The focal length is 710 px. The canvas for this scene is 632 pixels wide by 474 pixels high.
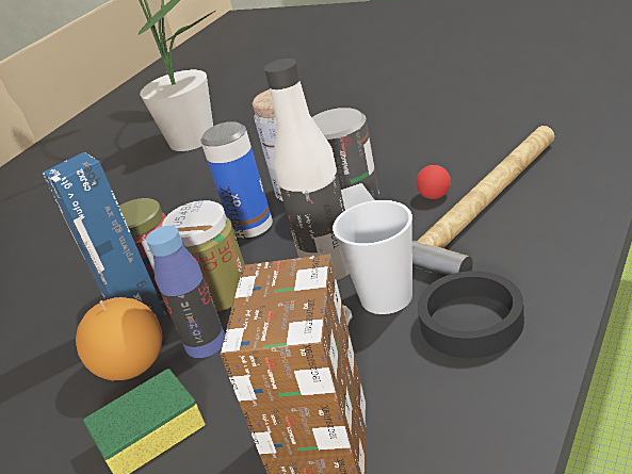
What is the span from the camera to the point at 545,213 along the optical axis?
0.773 metres

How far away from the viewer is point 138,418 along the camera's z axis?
1.945ft

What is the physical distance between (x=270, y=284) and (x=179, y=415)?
0.591 ft

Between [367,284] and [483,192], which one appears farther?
[483,192]

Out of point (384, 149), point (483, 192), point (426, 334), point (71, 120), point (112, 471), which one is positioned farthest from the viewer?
point (71, 120)

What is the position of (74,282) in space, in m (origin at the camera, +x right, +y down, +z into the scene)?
(-0.296, 0.056, 0.855)

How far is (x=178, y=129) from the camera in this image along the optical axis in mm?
1077

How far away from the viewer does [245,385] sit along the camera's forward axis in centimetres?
45.6

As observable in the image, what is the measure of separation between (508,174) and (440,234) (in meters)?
0.136

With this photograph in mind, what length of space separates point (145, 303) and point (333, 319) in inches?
12.72

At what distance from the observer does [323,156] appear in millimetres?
681

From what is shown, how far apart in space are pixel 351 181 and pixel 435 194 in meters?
0.098

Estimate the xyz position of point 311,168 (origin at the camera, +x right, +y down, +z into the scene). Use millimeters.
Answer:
(-4, -65, 677)

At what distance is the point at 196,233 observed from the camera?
0.690 m

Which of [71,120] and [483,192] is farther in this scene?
[71,120]

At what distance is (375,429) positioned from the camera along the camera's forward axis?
57.4cm

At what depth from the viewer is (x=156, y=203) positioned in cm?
76.4
